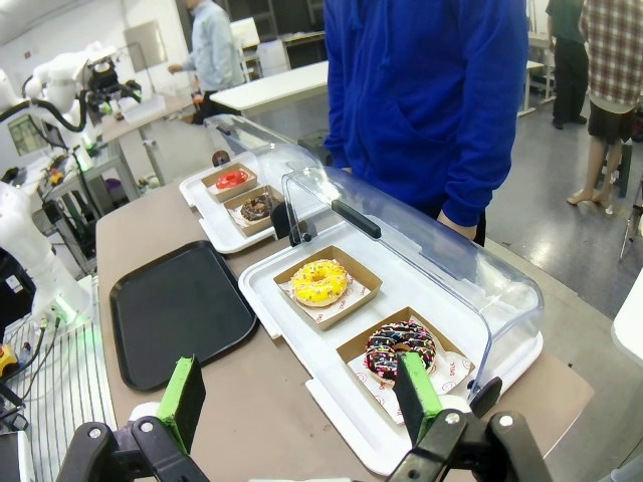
| lens-to-point at column 167, row 107 distance | 2025 millimetres |
| depth reading for the point at column 56, row 452 | 516 millimetres |
| the point at column 328, row 257 / the point at column 610, row 64 distance | 1855 millimetres |
| distance the point at column 191, row 218 to the point at column 56, row 452 | 665 millimetres |
| measured depth of the point at column 610, row 64 | 1255 millimetres |
| depth reading for the point at column 72, row 32 | 2874 millimetres |
| nearer to lens (the point at column 328, row 257 / the point at column 191, row 218) | The point at column 328, row 257 |
